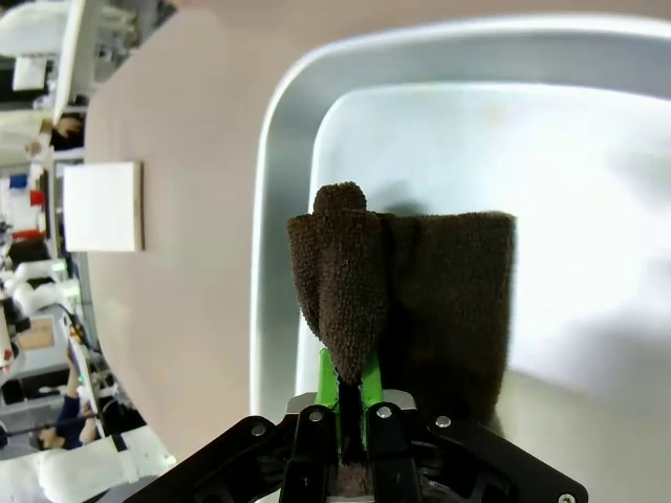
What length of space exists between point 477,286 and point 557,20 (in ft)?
0.32

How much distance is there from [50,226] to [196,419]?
1857mm

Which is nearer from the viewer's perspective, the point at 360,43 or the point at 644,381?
the point at 644,381

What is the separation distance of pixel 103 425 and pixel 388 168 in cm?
250.2

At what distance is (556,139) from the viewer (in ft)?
0.37

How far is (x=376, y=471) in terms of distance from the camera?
7.7 cm

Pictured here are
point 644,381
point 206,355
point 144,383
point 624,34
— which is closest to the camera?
point 624,34

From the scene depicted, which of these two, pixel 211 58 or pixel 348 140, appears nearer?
pixel 348 140

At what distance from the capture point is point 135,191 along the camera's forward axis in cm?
40.3

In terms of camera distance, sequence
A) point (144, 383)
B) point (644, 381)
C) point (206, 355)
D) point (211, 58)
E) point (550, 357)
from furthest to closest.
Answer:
1. point (144, 383)
2. point (206, 355)
3. point (211, 58)
4. point (550, 357)
5. point (644, 381)

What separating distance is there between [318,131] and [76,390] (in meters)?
2.93

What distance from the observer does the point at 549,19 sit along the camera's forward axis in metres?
0.09

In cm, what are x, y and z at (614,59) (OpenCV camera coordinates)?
(8.9, -6.3, 8.6)

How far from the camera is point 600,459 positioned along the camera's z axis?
0.11m

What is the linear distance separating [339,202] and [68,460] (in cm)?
81.9

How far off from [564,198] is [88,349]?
8.006 feet

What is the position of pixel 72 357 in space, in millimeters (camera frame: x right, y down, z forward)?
(-1813, 683, 2151)

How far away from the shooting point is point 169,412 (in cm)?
45.5

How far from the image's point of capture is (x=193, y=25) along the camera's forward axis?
0.29 metres

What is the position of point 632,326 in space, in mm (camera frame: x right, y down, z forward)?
(101, 23, 101)

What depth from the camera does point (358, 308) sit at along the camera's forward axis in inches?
4.89

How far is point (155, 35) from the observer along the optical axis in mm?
365

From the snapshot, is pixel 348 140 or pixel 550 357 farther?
pixel 348 140
